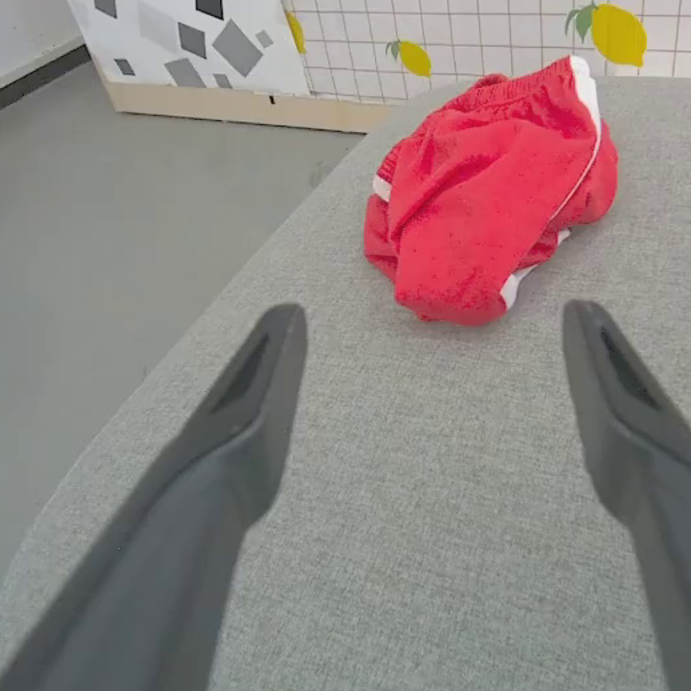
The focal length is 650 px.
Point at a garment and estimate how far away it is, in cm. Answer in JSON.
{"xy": [484, 202], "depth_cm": 29.7}
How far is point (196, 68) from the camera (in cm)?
133.9
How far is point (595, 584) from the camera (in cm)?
21.6
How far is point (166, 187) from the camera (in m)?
1.26
